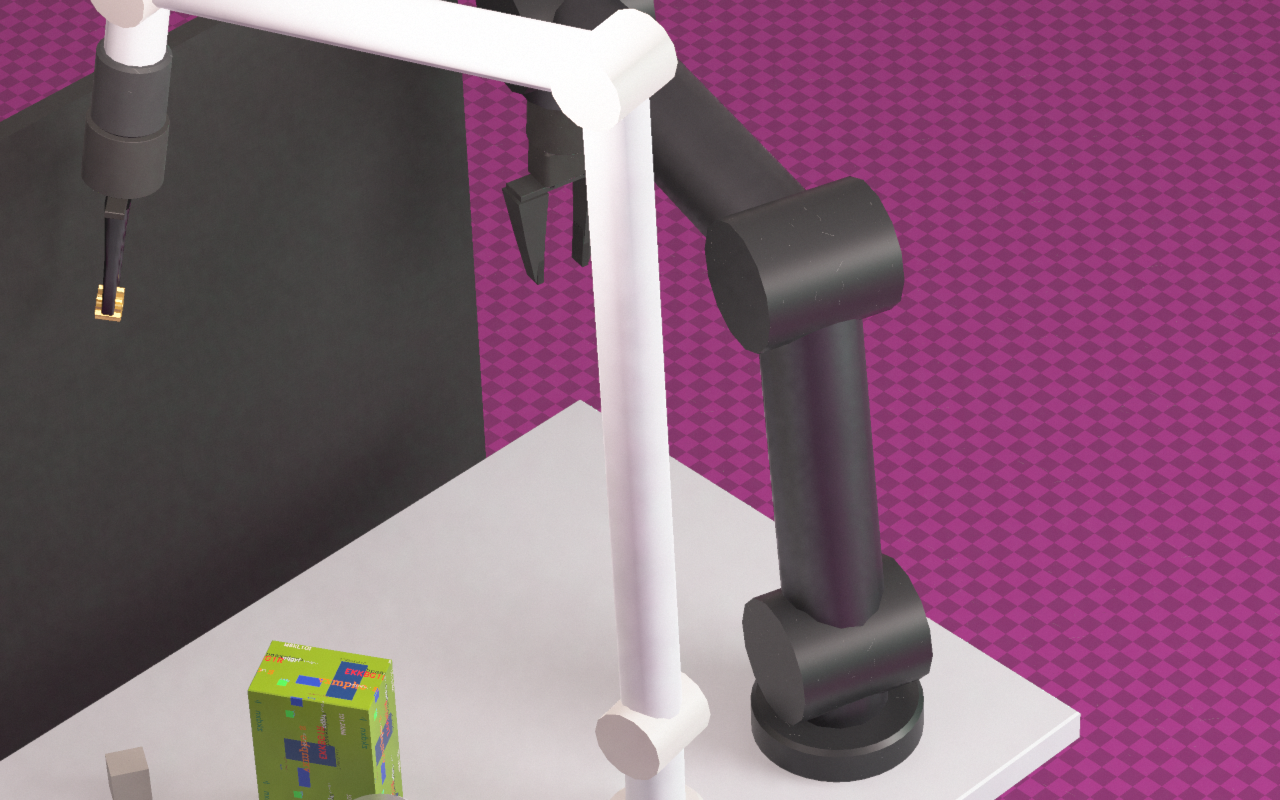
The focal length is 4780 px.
i need the depth for point [906, 81]
=> roughly 5.97 meters
What is the depth value of point [167, 588]?
=> roughly 4.13 meters
Could you estimate how much farther point [499, 475] is from the camera than point [326, 38]?
=> roughly 0.64 meters
The block at [128, 775] is how far from the camera?
=> roughly 3.78 meters
